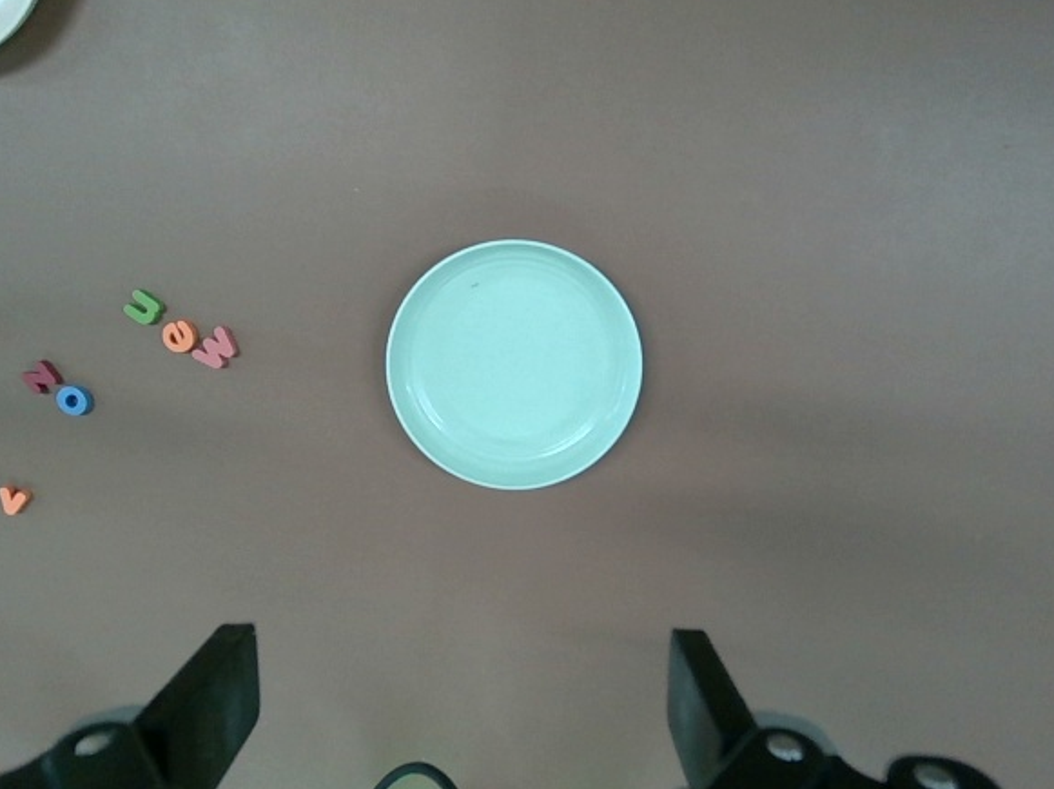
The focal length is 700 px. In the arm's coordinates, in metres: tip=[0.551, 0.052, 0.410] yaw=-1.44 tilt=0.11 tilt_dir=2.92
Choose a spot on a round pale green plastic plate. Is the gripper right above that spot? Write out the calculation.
Round pale green plastic plate: pixel (514, 349)
Where the gripper would land: (516, 352)
Offset right in the picture ≈ -0.002 m
Offset up in the picture ≈ 0.002 m
Picture right, in the arm's axes = (cos(yaw), sin(yaw)) = (cos(-1.44), sin(-1.44)) = (0.130, -0.991)
Picture up, in the arm's axes = (-sin(yaw), cos(yaw)) = (0.991, 0.130)
Move = offset right * picture right + offset up * picture up = -0.002 * (0.130, -0.991) + 0.002 * (0.991, 0.130) = (0.002, 0.002) m
Target = tip + move = (0.551, 0.052) + (0.002, 0.002) = (0.553, 0.054) m
Distance to move = sqrt(0.002^2 + 0.002^2) = 0.003 m
Lined up (within 0.02 m)? 0.003 < 0.02, so yes
